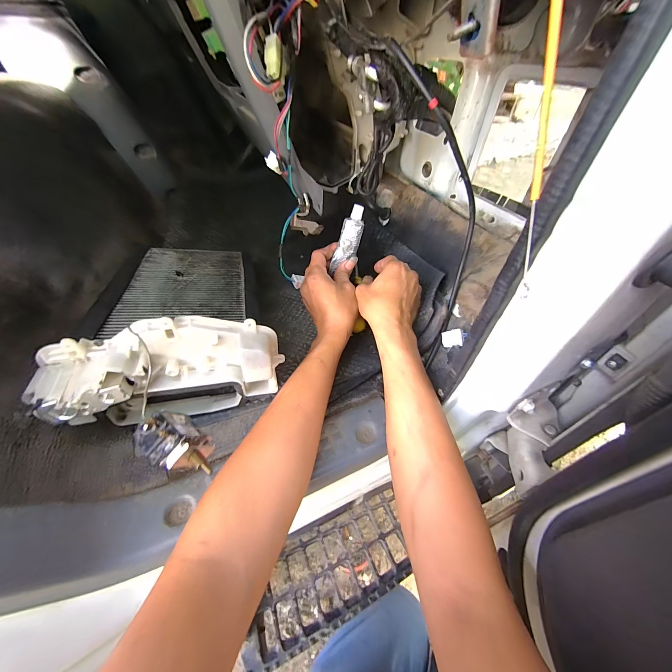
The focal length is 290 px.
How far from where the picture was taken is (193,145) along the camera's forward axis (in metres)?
1.059

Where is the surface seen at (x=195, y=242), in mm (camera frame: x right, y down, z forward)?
(-300, -199, 624)

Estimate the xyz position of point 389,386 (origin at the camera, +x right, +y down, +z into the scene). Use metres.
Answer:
(0.063, 0.059, 0.345)

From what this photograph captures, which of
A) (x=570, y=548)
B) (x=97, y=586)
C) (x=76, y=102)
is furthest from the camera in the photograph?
(x=76, y=102)

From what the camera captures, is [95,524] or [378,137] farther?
[378,137]

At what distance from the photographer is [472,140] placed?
47.5 cm

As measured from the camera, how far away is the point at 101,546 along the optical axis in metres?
0.266

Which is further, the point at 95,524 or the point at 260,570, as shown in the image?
the point at 95,524

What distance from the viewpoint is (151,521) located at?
0.295 metres

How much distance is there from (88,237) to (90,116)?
0.289m

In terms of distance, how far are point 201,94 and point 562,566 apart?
129.9 centimetres

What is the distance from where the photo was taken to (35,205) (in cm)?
41.8

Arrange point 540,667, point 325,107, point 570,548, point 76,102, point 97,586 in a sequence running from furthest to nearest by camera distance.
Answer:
point 325,107, point 76,102, point 97,586, point 570,548, point 540,667

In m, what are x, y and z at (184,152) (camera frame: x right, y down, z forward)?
(-0.528, -0.640, 1.018)

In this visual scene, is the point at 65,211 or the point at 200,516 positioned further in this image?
the point at 65,211

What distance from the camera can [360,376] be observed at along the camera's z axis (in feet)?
1.377

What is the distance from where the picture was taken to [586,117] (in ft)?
0.522

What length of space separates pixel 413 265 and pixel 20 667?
2.341 feet

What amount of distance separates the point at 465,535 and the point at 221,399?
0.308 meters

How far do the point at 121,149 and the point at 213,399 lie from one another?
601 mm

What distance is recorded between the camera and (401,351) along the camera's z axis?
342 millimetres

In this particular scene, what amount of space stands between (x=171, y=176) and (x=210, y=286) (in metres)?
0.443

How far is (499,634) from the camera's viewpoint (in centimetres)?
21.2
